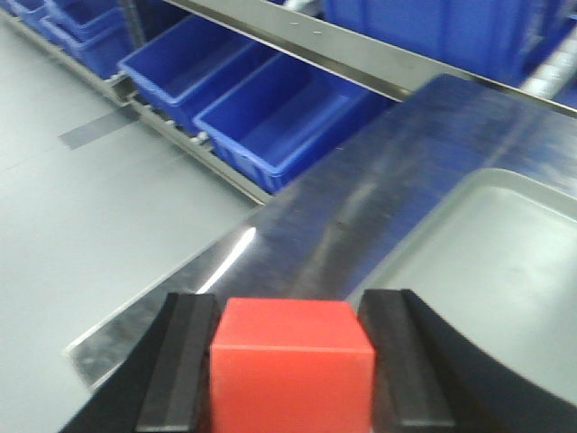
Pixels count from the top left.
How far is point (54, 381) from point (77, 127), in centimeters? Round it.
They're about 127cm apart.
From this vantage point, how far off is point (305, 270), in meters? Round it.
Around 0.39m.
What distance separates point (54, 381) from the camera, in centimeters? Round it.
129cm.
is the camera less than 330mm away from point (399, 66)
no
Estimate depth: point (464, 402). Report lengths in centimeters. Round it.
Its depth is about 7cm.
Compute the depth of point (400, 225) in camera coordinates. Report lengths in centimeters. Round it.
It's 40cm away.
